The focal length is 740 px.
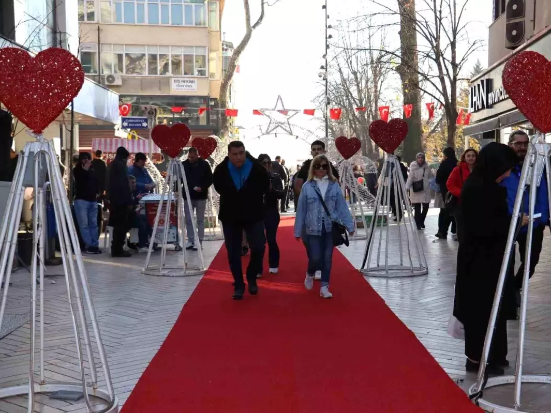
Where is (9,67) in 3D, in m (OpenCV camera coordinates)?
(-1.67, -0.87, 4.65)

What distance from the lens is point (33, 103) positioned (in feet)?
15.4

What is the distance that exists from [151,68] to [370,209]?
92.0 ft

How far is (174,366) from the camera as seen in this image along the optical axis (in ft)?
17.7

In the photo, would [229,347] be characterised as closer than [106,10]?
Yes

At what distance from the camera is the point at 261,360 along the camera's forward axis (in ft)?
18.0

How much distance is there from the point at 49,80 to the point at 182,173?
5.42 m

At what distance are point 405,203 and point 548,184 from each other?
18.0 ft

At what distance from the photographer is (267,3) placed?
104 feet

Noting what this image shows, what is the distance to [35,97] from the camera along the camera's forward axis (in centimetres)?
468

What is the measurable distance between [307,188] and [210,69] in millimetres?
44374

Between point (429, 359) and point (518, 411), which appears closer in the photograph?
point (518, 411)

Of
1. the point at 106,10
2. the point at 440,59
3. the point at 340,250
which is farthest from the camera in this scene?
the point at 106,10

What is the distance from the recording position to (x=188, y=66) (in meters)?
47.7

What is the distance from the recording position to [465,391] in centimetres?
469

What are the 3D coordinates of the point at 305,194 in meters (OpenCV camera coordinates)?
(0.34, -0.13, 8.27)

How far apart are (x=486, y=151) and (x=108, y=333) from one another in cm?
369

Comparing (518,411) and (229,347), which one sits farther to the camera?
(229,347)

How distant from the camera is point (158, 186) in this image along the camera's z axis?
1680cm

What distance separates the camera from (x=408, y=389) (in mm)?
4701

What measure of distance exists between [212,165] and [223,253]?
6055mm

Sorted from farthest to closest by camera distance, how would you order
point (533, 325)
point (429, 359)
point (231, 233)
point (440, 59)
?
point (440, 59) > point (231, 233) > point (533, 325) > point (429, 359)

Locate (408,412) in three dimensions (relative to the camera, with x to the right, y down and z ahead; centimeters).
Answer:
(78, 120, 427)
